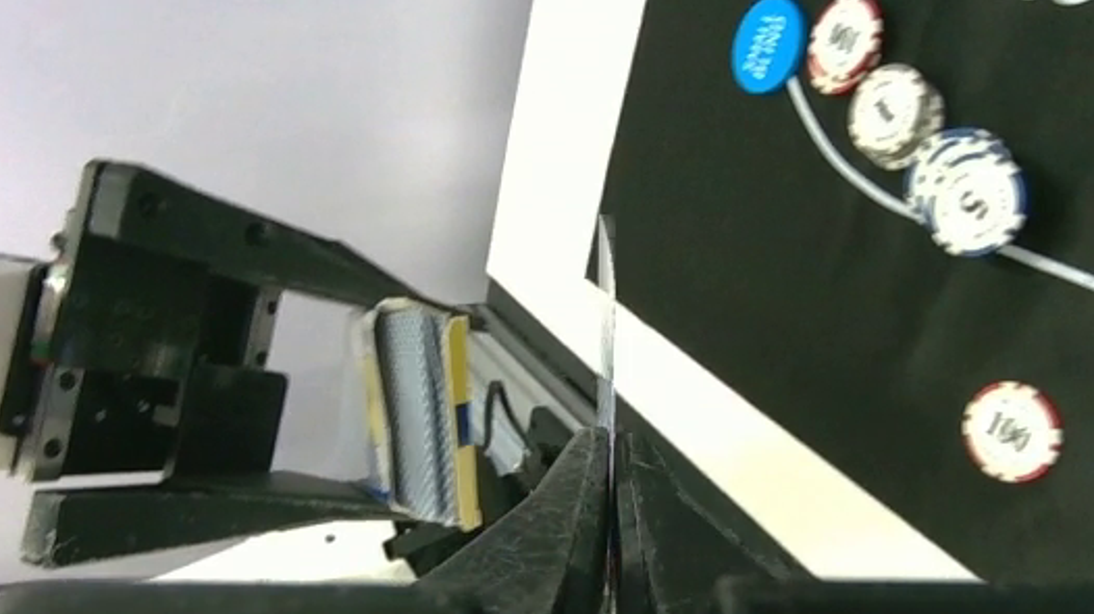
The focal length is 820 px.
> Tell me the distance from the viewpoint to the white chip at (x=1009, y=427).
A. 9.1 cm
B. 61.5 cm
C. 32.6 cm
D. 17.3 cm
C
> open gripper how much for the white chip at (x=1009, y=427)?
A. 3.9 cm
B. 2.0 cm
A
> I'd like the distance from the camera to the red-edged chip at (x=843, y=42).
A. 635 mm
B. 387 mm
B
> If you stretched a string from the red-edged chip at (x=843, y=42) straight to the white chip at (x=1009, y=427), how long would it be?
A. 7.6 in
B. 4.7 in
A
